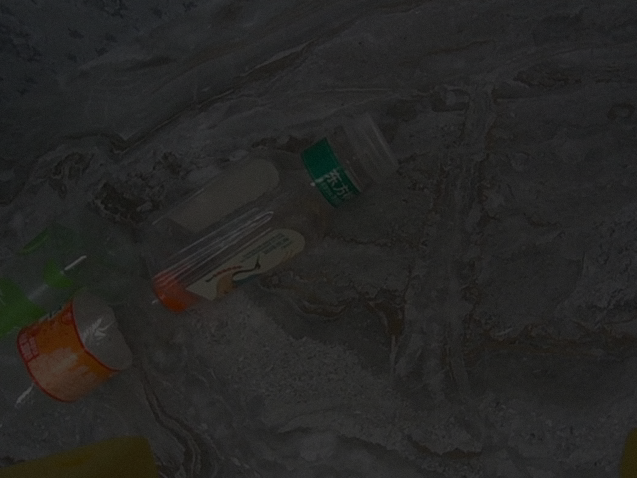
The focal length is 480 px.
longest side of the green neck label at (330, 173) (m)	0.04
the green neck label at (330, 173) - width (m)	0.02
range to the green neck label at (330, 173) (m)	0.27
